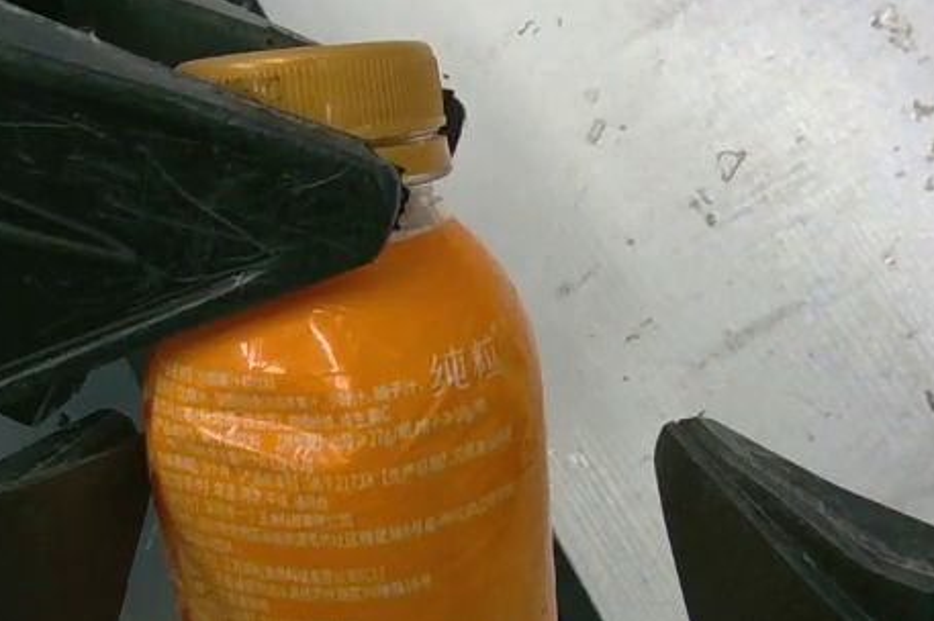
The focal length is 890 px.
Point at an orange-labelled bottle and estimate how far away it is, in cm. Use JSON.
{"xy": [346, 403], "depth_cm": 11.6}
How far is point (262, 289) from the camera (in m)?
0.113
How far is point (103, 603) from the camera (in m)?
0.126
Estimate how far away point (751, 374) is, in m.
0.358
